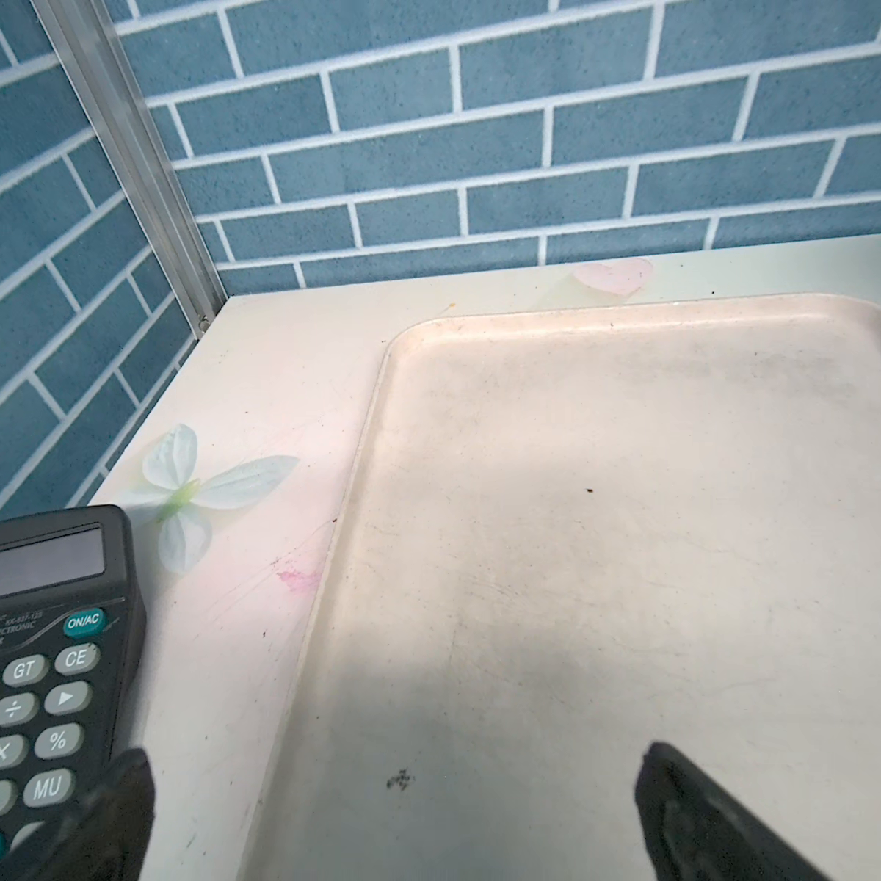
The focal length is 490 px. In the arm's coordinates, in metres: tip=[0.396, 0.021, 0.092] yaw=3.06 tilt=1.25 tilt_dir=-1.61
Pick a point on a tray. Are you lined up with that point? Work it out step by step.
Tray: pixel (692, 524)
Going straight down, the gripper lands at: (429, 857)
Offset right in the image ≈ 0.120 m
Offset up in the image ≈ 0.103 m
Image right, in the arm's axes = (cos(yaw), sin(yaw)) = (cos(3.06), sin(3.06)) = (-0.997, 0.082)
Image up, in the arm's axes = (-sin(yaw), cos(yaw)) = (-0.082, -0.997)
Move = offset right × image right + offset up × image up = 0.120 × (-0.997, 0.082) + 0.103 × (-0.082, -0.997) = (-0.128, -0.093) m
Goal = tip + move = (0.396, 0.021) + (-0.128, -0.093) = (0.268, -0.072) m
Length of the move = √((-0.128)² + (-0.093)²) = 0.158 m
Lined up (within 0.02 m)? 0.158 ≥ 0.02, so no
